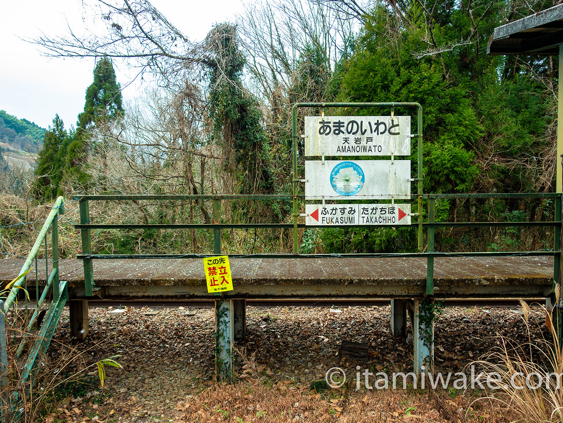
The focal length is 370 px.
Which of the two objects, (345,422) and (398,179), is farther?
(398,179)

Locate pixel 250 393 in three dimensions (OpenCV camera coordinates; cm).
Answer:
(-32, 190, 390)

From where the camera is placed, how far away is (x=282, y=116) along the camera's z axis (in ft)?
38.9

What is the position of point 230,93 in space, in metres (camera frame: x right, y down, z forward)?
(-1.42, -3.32, 10.51)

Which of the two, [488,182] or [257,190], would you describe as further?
[257,190]

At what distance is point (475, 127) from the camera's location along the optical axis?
7.76m

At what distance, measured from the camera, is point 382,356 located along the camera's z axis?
15.6 ft

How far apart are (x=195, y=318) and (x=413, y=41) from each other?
721cm

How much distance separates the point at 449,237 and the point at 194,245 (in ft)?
20.5

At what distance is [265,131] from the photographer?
1146 centimetres

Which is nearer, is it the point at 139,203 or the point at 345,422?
the point at 345,422

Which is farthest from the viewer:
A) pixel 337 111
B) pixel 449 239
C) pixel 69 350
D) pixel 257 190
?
pixel 257 190

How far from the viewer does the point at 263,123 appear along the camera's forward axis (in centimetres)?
1143

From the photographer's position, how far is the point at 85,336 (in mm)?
5332

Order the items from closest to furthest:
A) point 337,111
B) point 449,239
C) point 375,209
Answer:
point 375,209 < point 449,239 < point 337,111

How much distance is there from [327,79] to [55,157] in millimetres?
15149

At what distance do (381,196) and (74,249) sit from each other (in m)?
7.96

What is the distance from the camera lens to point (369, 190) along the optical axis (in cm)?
413

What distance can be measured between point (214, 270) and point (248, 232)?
5.65 metres

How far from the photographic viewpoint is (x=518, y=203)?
8.88m

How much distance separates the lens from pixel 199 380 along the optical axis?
4.39 m

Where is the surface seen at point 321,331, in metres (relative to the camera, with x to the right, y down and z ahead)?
(0.60, 1.80, 5.55)

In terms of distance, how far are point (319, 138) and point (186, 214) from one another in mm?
8219
